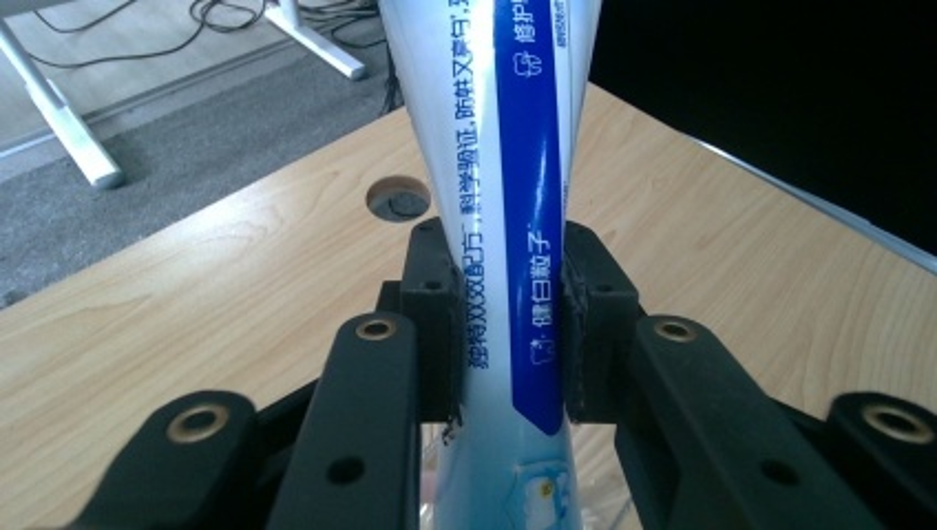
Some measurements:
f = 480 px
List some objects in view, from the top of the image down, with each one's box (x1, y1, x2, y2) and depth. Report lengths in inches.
1. white metal table leg: [265, 0, 367, 80], 62.1 in
2. white metal table leg: [0, 18, 124, 188], 46.8 in
3. clear plastic bag: [420, 424, 641, 530], 9.7 in

